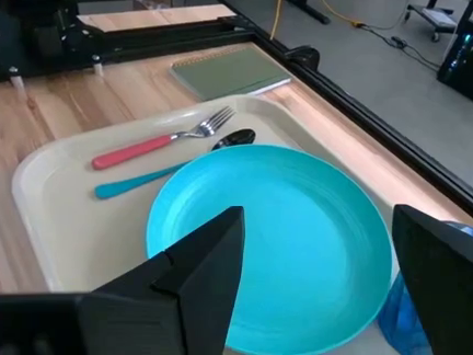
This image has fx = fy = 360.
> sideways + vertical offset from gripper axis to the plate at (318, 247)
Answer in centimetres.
right 2.1 centimetres, down 17.5 centimetres
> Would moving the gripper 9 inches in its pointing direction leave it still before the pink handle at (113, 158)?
yes
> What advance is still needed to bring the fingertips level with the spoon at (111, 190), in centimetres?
approximately 26.1 centimetres
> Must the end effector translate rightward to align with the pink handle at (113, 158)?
no
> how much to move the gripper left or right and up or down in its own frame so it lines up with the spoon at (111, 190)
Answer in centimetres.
left 20.8 centimetres, down 11.4 centimetres
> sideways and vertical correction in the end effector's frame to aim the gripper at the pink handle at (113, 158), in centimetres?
left 22.1 centimetres, down 9.2 centimetres
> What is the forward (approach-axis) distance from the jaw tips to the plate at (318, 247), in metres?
approximately 0.242 metres
